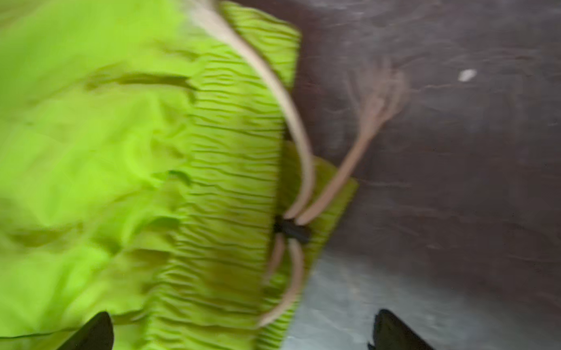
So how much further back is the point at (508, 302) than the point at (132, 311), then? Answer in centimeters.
4.1
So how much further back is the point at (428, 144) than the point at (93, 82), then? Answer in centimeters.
2.8
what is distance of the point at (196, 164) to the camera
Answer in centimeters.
13.6
